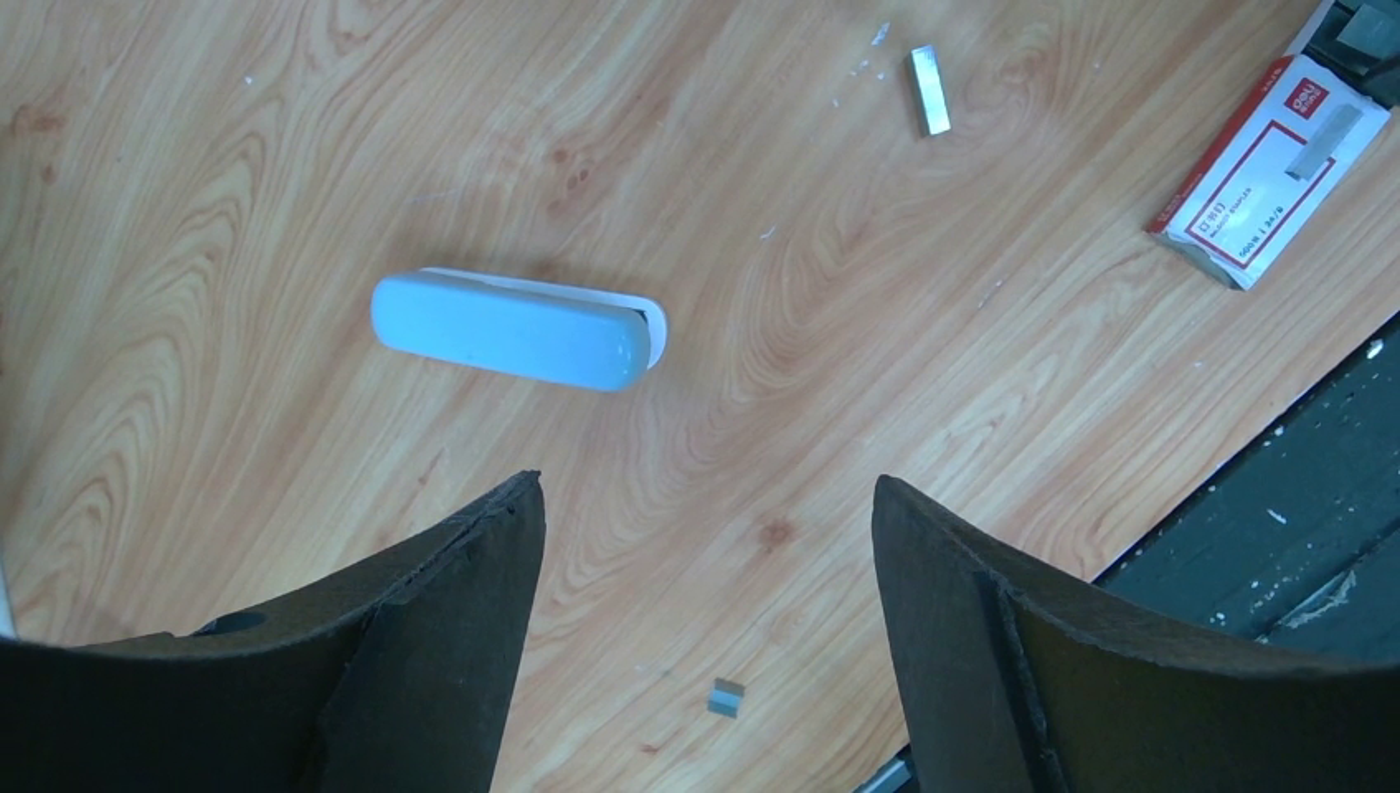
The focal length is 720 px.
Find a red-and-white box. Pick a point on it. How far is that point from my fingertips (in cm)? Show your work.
Where the fingertips would meet: pixel (705, 487), depth ≈ 14.9 cm
Red-and-white box: pixel (1305, 124), depth ≈ 23.5 cm
Ahead = object depth - fingertip depth = 23.5 - 14.9 = 8.6 cm
Right of the fingertips ≈ 19.9 cm
Down from the fingertips ≈ -11.0 cm
Straight-line distance = sqrt(ahead^2 + right^2 + down^2) = sqrt(8.6^2 + 19.9^2 + (-11.0)^2) = 24.3 cm
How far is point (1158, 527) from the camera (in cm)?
29.2
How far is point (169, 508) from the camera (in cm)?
33.5
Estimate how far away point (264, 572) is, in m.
0.340
